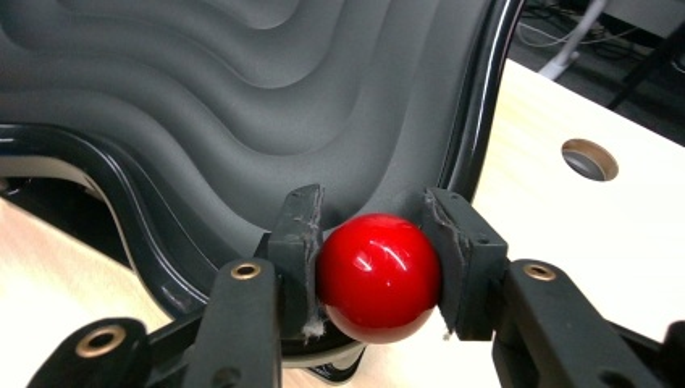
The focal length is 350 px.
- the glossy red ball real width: 30 millimeters.
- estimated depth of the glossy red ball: 82 millimeters.
